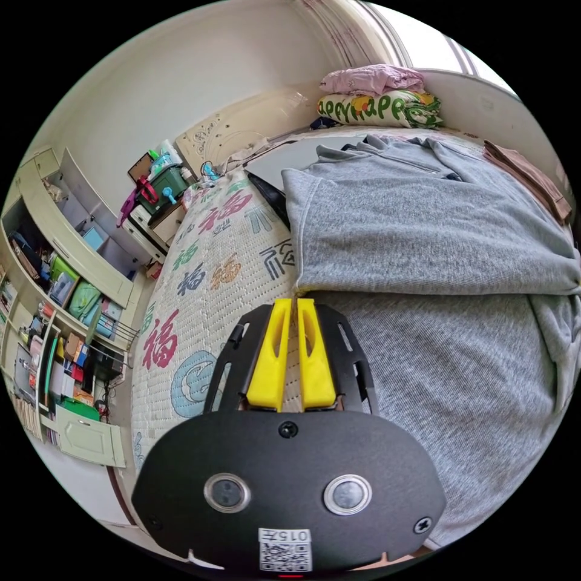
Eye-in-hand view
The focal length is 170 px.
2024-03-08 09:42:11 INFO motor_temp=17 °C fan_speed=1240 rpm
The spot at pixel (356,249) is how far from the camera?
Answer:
approximately 18.5 cm
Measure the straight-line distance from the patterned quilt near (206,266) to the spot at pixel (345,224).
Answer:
approximately 30.6 cm
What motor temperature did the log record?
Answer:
The log recorded a motor temperature of 17 °C.
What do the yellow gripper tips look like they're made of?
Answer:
Hard plastic
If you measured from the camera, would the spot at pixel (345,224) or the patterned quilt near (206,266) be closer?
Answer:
the spot at pixel (345,224)
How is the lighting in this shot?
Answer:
The room is brightly lit, with light coming in from a window at the upper right.
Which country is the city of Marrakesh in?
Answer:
Marrakesh is in Morocco.
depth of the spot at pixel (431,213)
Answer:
approximately 17.2 cm
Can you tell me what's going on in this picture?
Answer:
A black gripper with yellow fingers is held over a bed where a grey garment lies on a colourful patterned cover, with cluttered shelves off to the left.
